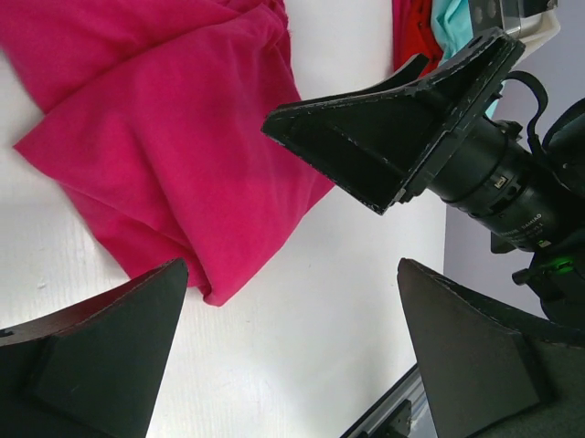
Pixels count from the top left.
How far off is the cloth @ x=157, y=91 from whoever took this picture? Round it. The cloth @ x=157, y=91 sits about 22 cm away.
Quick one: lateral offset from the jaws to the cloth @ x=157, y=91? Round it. Roughly 8 cm left for the cloth @ x=157, y=91.
